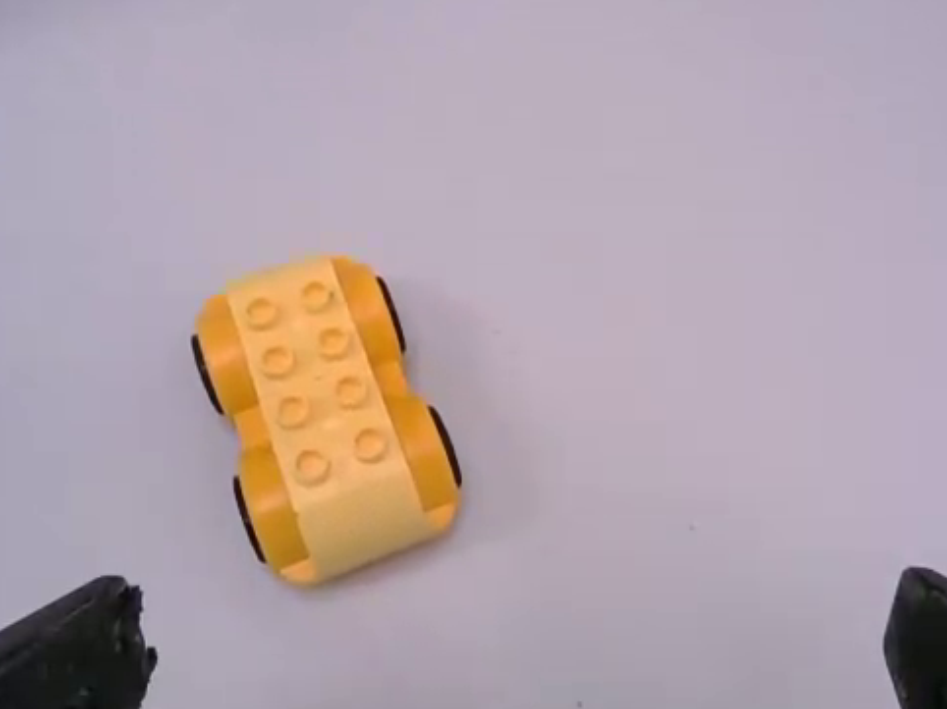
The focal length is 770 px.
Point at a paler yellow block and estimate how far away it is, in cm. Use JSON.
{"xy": [348, 474], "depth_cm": 20.1}
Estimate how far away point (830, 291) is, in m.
0.29
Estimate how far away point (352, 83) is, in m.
0.31
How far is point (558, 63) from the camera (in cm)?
32.2
